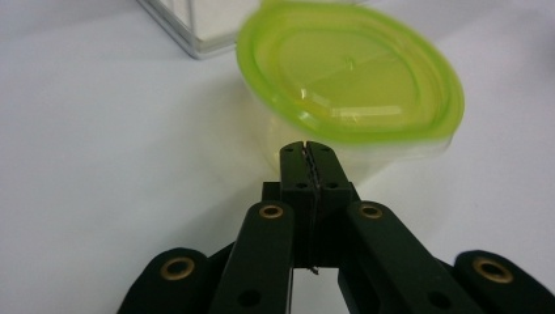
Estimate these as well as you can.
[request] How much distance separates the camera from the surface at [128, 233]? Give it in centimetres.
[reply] 13.1 cm
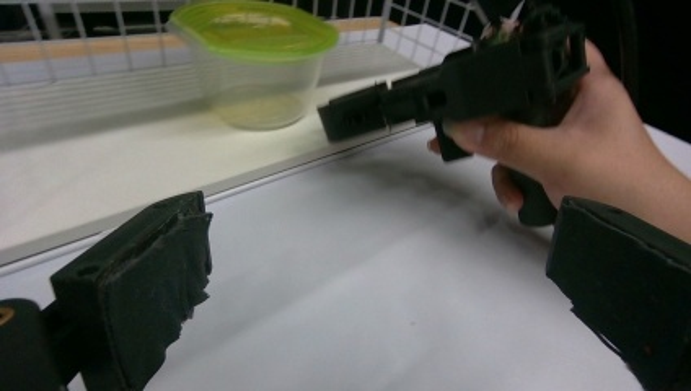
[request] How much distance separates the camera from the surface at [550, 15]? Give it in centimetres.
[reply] 16.4 cm
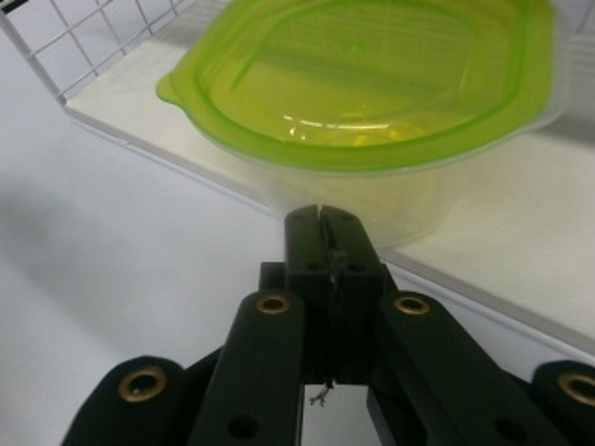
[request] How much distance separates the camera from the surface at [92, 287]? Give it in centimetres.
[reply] 17.2 cm
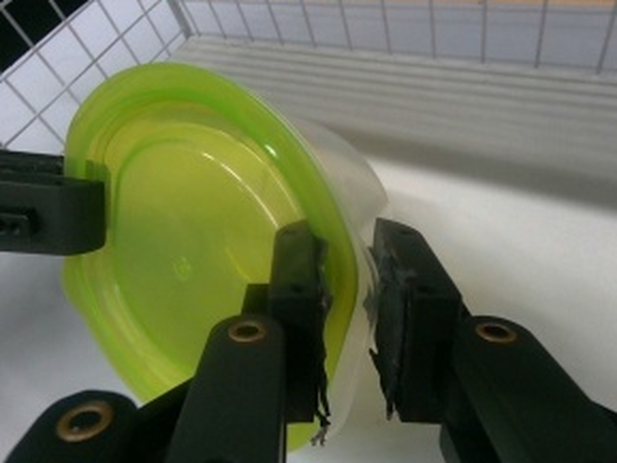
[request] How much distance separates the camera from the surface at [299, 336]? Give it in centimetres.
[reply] 7.5 cm
